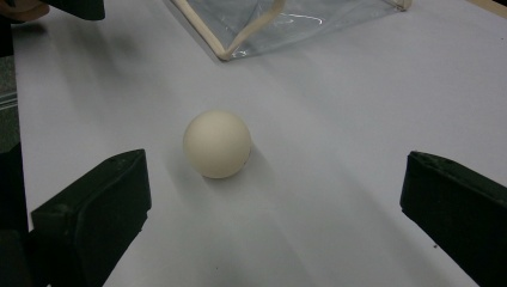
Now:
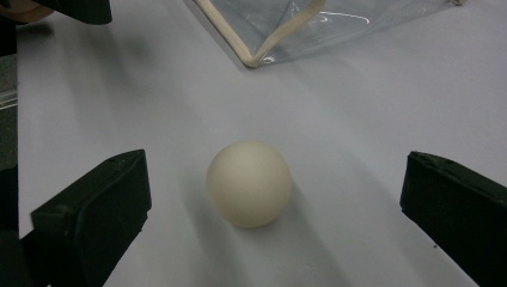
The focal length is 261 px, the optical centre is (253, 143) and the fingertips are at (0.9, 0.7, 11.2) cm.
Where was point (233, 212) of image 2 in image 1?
[204, 164]
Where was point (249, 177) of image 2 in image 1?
[215, 136]
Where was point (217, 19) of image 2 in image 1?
[195, 20]
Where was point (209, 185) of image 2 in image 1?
[185, 147]
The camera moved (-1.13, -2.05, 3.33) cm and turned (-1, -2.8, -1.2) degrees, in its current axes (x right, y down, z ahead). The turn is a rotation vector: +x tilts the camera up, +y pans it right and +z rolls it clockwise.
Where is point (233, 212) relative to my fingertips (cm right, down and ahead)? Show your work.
Match in image 1: (204, 164)
Lens distortion: small
With the camera's turn undone = (204, 164) rotated by (1, 2.8, 1.2) degrees = (217, 158)
Shift in y = 158 - 212 = -54 px
Pixels from centre = 158 - 143 = 15 px
Depth = (focal length * move down - pixels from centre * move ahead) / shift = (261 * (-2.05) - 15 * 3.33) / (-54) = (-535.05 - 49.95) / (-54) = -585 / (-54) = 10.8 cm
Right of the camera = (x - centre x) * depth / focal length = (233 - 253) * 10.8 / 261 = -0.8 cm
Down from the camera = (y - centre y) * depth / focal length = (212 - 143) * 10.8 / 261 = 2.9 cm
Offset = (right, down, depth) - fingertips = (-0.8, 2.9, 10.8) - (0.9, 0.7, 11.2) = (-1.7, 2.2, -0.4) cm
If I closed now, would that point be between the fingertips? no
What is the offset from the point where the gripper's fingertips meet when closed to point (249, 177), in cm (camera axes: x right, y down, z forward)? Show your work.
Match in image 1: (215, 136)
Lens distortion: small
With the camera's turn undone = (215, 136) rotated by (1, 2.8, 1.2) degrees = (228, 131)
Shift in y = 131 - 177 = -46 px
Pixels from centre = 131 - 143 = -12 px
Depth = (focal length * move down - pixels from centre * move ahead) / shift = (261 * (-2.05) - (-12) * 3.33) / (-46) = (-535.05 - (-39.96)) / (-46) = -495.09 / (-46) = 10.8 cm
Right of the camera = (x - centre x) * depth / focal length = (249 - 253) * 10.8 / 261 = -0.2 cm
Down from the camera = (y - centre y) * depth / focal length = (177 - 143) * 10.8 / 261 = 1.4 cm
Offset = (right, down, depth) - fingertips = (-0.2, 1.4, 10.8) - (0.9, 0.7, 11.2) = (-1.1, 0.7, -0.4) cm
If I closed now, would that point be between the fingertips? yes
